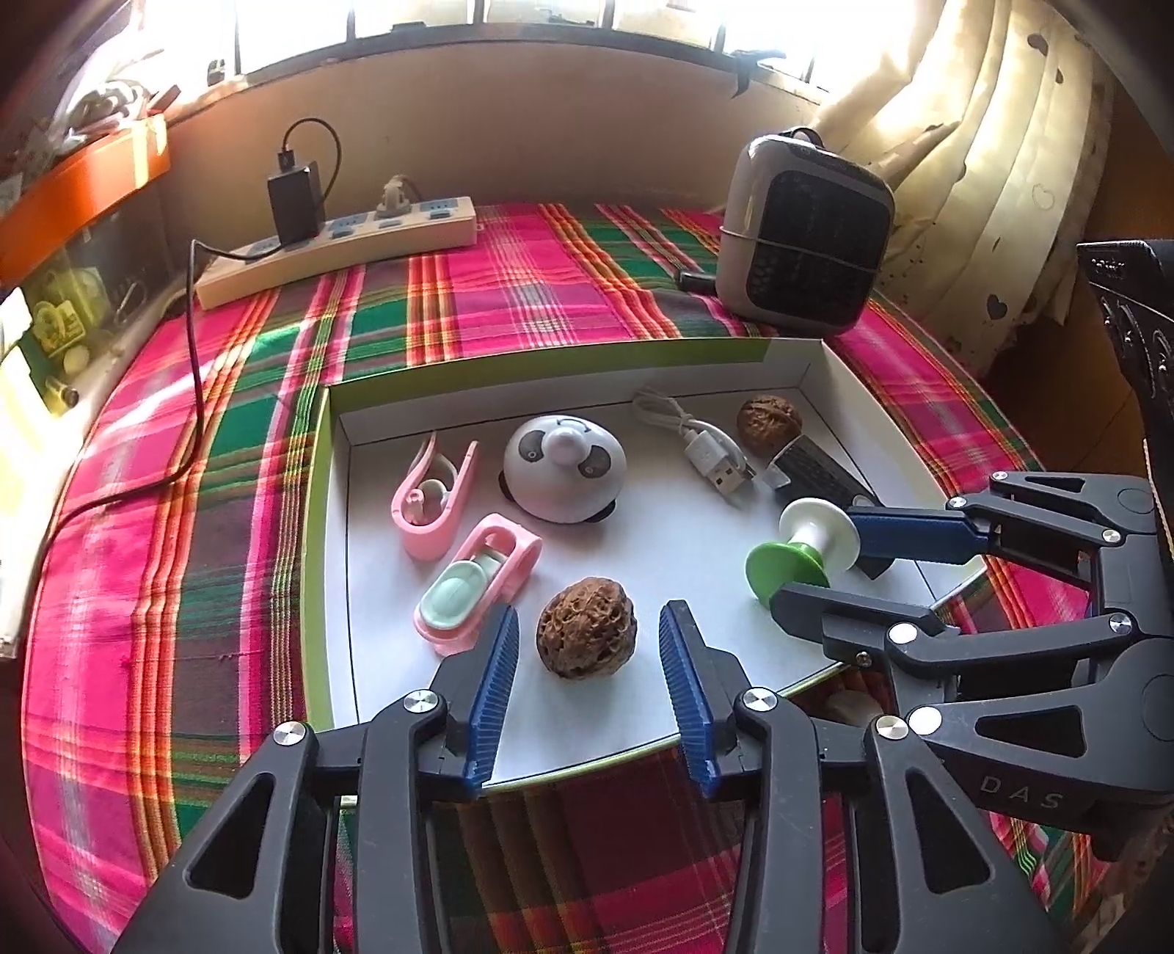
(1) The white round gadget near (564, 468): how wide?
Solution: About 44 mm.
(2) How far is the white round gadget near (564, 468) from where the picture was taken?
Solution: About 159 mm.
